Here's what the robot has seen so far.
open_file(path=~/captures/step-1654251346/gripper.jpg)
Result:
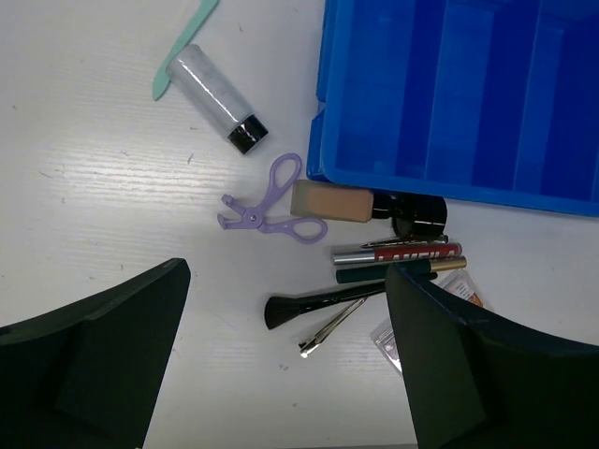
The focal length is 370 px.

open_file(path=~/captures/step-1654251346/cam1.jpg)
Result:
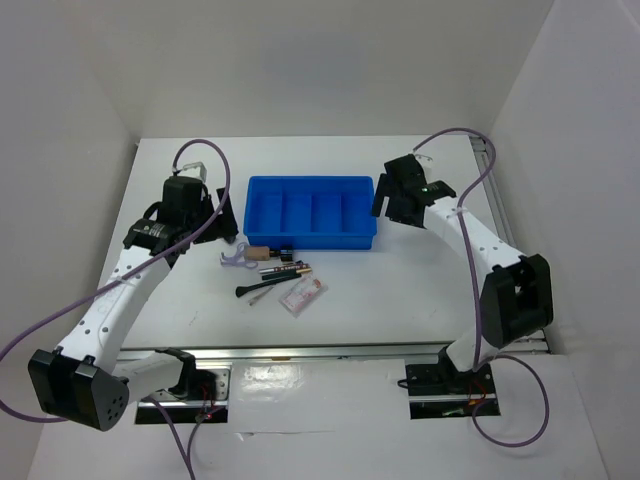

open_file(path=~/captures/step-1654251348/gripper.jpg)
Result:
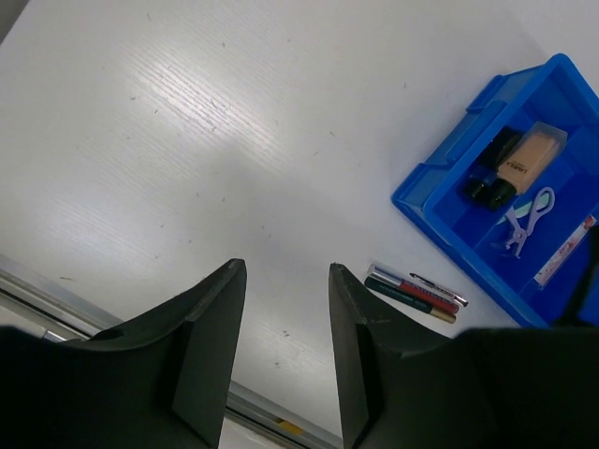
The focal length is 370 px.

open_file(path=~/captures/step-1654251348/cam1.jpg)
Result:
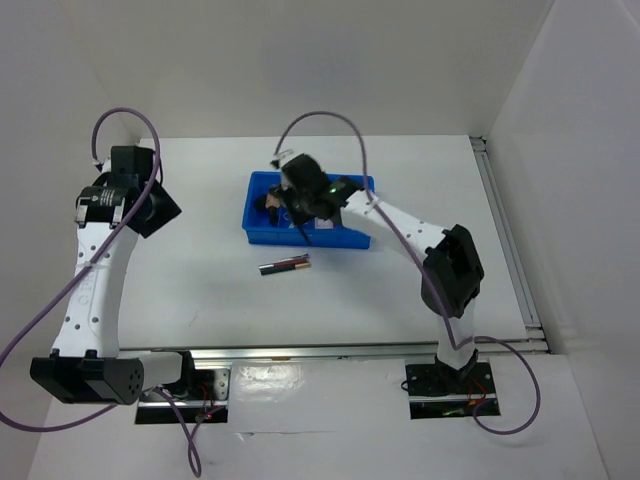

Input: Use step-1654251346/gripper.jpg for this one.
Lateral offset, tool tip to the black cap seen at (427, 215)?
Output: 116 mm right
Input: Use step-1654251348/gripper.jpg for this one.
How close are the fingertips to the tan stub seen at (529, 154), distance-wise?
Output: 331 mm
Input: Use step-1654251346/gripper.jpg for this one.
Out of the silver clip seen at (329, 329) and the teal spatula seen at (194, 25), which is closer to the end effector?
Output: the silver clip
